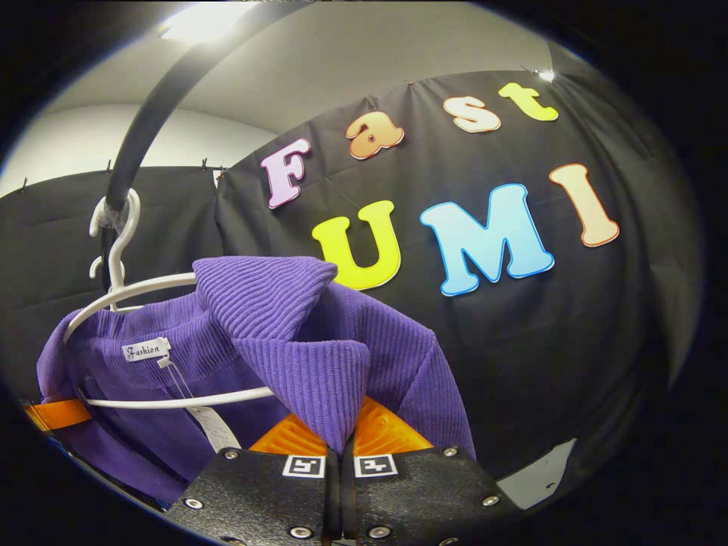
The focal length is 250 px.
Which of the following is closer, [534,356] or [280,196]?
[534,356]

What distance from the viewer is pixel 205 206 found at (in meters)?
1.21

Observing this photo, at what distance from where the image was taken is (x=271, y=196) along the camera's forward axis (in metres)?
1.14

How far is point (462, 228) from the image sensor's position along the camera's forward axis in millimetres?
773

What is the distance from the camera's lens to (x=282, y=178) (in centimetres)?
111.1

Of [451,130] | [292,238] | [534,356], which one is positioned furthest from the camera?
[292,238]

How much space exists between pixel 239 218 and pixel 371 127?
889mm

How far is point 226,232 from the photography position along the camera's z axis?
1.18 metres

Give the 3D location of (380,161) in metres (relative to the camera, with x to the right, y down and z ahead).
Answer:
(0.078, -0.529, 0.919)

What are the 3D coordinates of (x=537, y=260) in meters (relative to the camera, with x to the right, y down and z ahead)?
(0.580, -0.051, 0.659)

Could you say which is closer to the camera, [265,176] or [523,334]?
[523,334]

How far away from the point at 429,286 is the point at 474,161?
1.840 feet

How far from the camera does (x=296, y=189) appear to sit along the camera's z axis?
42.26 inches

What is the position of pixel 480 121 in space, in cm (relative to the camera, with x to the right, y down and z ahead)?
(50.4, -70.8, 73.4)

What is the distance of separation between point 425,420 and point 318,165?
3.816 feet

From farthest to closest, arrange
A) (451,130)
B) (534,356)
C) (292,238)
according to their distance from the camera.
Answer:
(292,238), (451,130), (534,356)

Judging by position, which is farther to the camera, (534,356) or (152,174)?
(152,174)

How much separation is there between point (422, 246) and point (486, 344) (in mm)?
440

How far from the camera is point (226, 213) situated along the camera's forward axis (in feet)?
4.01

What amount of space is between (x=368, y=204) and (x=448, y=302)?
1.705 ft

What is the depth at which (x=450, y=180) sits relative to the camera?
2.629 ft

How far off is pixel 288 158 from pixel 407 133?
2.083 feet

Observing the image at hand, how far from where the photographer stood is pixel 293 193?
1.08m
